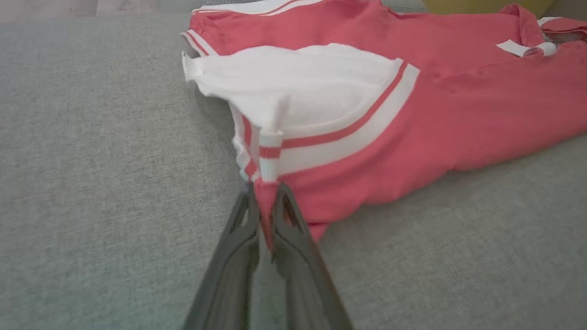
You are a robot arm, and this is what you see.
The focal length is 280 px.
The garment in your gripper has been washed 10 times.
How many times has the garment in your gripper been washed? 10 times
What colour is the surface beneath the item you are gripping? The surface is grey.
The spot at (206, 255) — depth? 0.105 metres
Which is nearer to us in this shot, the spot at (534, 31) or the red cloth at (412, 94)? the red cloth at (412, 94)
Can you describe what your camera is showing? My gripper is pinching the edge of a crumpled red and white piece of clothing that lies on a grey surface.
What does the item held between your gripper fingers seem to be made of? It seems to be made of soft fabric.
